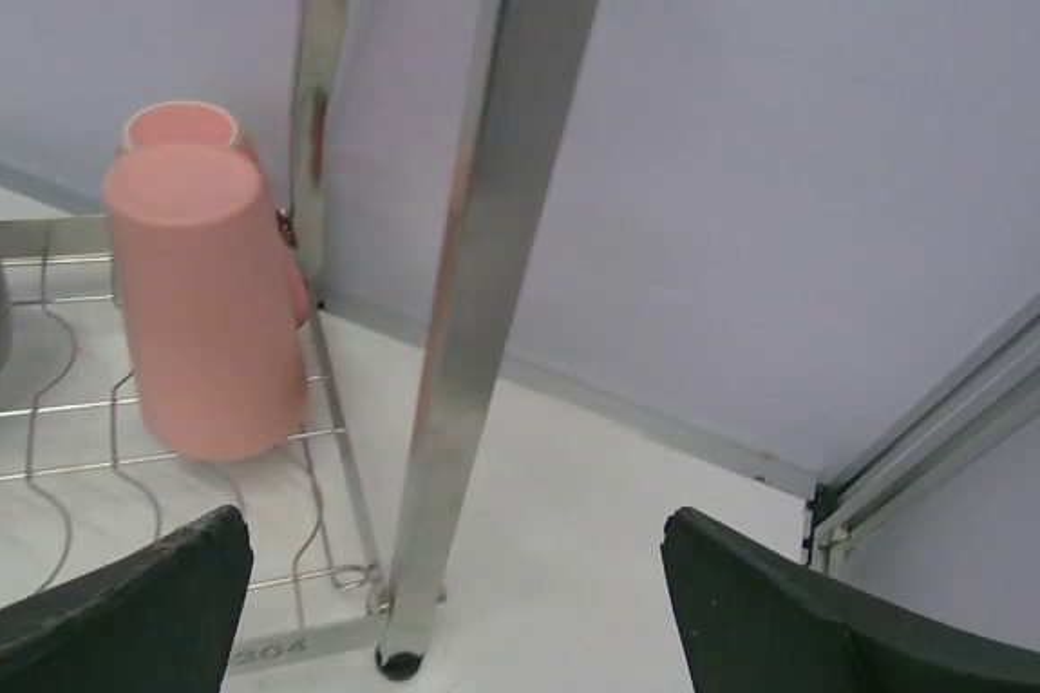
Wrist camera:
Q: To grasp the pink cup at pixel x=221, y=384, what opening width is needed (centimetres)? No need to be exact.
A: ~7cm
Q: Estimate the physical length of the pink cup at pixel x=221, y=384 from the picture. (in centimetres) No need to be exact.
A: ~14cm
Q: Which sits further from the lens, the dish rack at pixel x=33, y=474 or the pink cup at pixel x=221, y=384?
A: the dish rack
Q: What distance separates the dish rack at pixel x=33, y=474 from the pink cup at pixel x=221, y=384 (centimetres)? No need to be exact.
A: ~15cm
